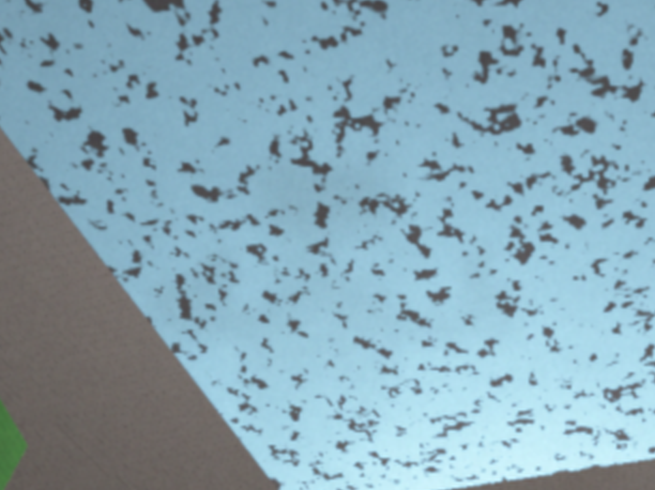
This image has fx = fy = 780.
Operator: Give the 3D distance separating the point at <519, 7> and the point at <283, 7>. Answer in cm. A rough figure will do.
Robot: 10 cm
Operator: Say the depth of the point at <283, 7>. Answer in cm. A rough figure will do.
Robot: 34 cm
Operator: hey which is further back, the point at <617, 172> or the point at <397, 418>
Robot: the point at <397, 418>
